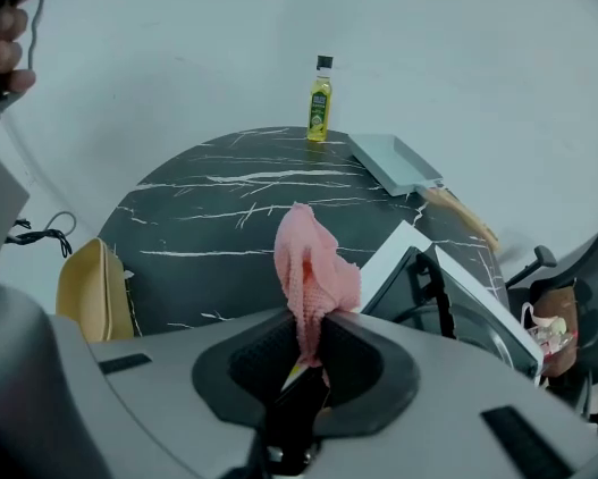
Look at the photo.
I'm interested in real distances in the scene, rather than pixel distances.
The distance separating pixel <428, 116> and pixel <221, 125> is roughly 755 mm.
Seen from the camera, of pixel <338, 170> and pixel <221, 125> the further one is pixel <221, 125>.
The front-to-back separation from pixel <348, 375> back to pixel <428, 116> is 325 mm.
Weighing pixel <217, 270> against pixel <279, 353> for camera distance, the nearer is pixel <279, 353>.
